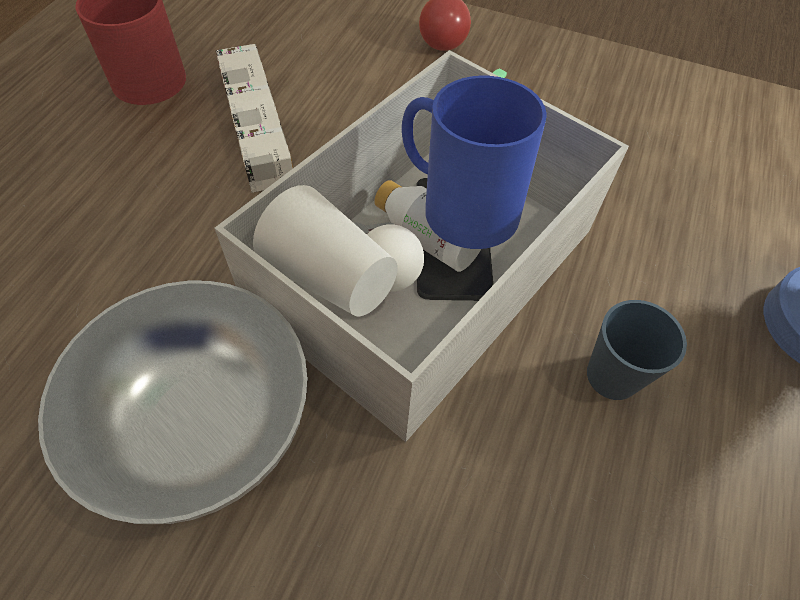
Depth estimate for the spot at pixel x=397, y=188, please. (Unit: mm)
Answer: 590 mm.
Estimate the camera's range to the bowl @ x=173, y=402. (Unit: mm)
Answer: 514 mm.
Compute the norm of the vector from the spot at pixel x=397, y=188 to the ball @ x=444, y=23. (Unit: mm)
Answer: 276 mm.
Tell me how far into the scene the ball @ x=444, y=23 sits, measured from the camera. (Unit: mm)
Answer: 735 mm.
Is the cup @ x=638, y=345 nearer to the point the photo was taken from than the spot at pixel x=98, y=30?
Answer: Yes.
